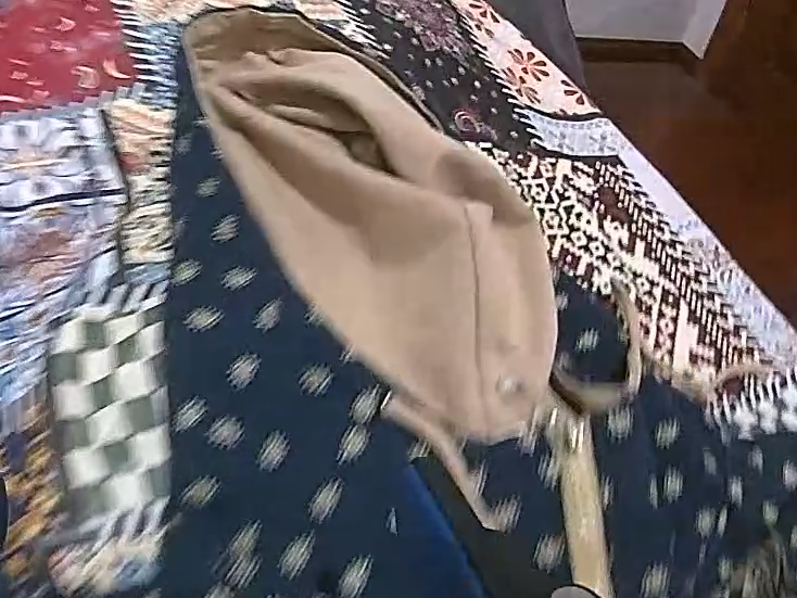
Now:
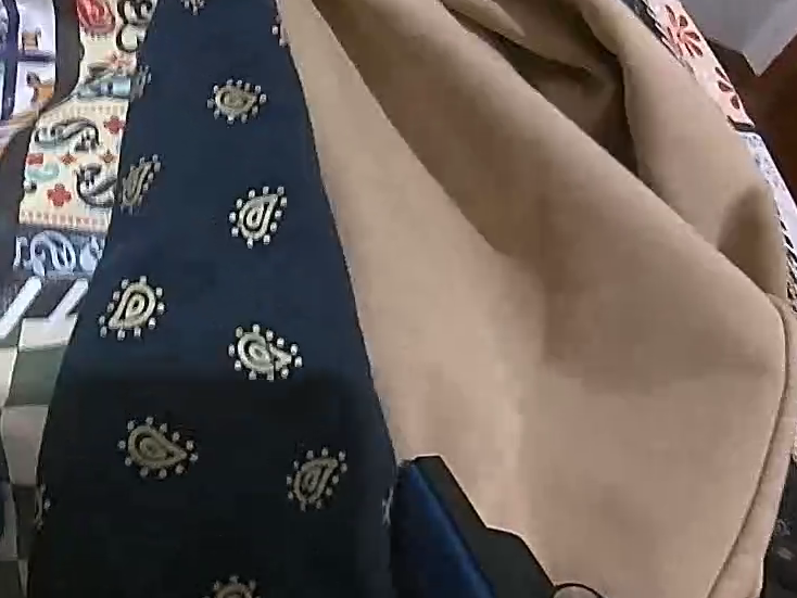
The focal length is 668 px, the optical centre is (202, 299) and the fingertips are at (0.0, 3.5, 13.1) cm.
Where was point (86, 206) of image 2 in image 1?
[158, 251]
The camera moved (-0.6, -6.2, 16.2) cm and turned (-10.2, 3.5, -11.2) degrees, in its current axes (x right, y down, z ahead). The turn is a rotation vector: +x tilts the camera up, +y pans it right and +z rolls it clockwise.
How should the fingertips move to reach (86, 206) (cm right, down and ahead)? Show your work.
Match in image 1: (158, 251)
Lens distortion: small
Without the rotation = (158, 251) rotated by (10.2, -3.5, 11.2) degrees = (137, 117)
Shift in y = 117 - 206 = -89 px
Pixels from centre = 117 - 299 = -182 px
Depth = (focal length * move down - pixels from centre * move ahead) / shift = (668 * (-6.2) - (-182) * 16.2) / (-89) = (-4141.6 - (-2948.4)) / (-89) = -1193.2 / (-89) = 13.4 cm
Right of the camera = (x - centre x) * depth / focal length = (86 - 202) * 13.4 / 668 = -2.3 cm
Down from the camera = (y - centre y) * depth / focal length = (206 - 299) * 13.4 / 668 = -1.9 cm
Offset = (right, down, depth) - fingertips = (-2.3, -1.9, 13.4) - (0.0, 3.5, 13.1) = (-2.3, -5.4, 0.3) cm
Between the fingers? no
